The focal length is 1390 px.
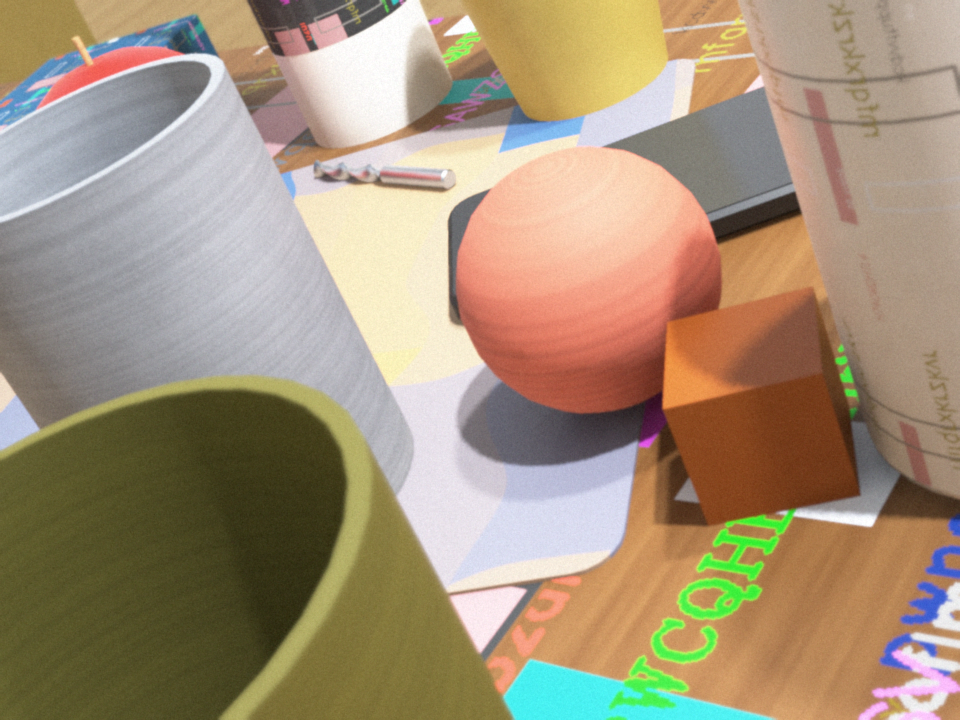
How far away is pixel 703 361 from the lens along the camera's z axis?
27.0 centimetres

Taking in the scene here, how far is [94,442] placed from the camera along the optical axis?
0.201 metres

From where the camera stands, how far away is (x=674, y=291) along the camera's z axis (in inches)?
11.31

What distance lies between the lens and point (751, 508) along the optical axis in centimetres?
27.2

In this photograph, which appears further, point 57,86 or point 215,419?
point 57,86

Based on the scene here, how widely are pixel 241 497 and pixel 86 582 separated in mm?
29

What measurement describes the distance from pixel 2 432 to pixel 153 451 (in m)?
0.259

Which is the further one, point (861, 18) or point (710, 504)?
point (710, 504)

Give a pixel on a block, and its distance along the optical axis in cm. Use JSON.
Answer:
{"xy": [759, 408], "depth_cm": 25.9}

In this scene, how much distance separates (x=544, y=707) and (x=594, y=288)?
0.084 m

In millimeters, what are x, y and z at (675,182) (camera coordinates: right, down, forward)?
(42, -38, 301)

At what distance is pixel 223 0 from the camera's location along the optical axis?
367.8 cm

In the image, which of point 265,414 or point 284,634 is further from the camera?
point 284,634

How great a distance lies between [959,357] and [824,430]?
36 millimetres

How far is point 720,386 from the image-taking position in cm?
26.1

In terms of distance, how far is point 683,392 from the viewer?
264mm

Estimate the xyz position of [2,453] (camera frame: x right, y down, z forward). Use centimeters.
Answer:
(-6.9, 1.3, 20.0)

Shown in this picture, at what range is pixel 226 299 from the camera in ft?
0.934
